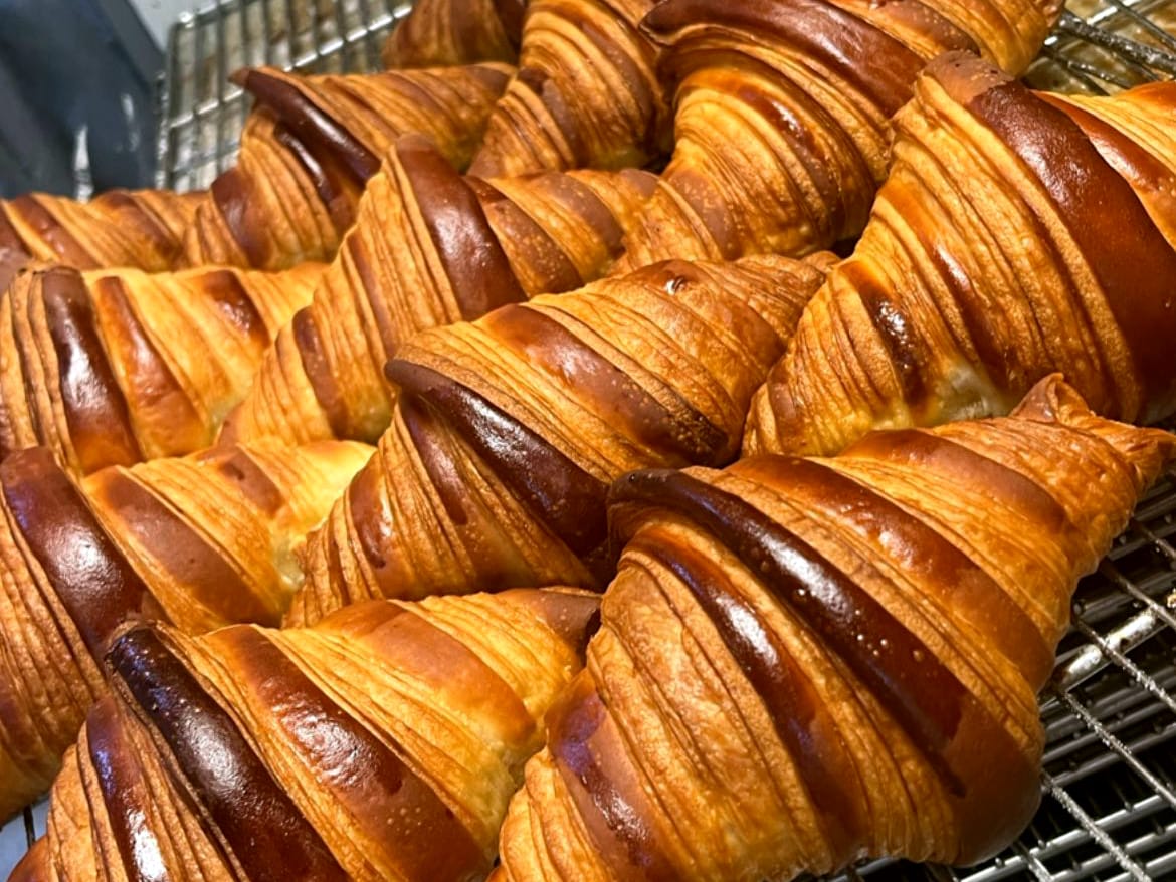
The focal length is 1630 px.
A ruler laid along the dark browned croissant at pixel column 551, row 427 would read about 13.5 centimetres.
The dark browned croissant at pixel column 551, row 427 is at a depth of 33.6 centimetres.
